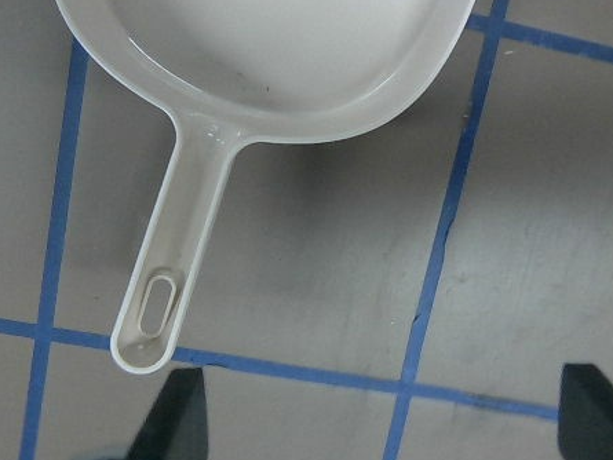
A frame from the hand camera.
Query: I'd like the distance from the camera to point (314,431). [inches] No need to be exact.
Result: 17 inches
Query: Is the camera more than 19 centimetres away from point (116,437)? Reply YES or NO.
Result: YES
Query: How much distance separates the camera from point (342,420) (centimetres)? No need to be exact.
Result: 43 centimetres
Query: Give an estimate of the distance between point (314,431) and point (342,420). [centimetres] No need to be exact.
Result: 2 centimetres
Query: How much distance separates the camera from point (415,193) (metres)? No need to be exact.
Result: 0.40 metres
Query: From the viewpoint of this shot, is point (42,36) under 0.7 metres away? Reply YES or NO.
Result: YES
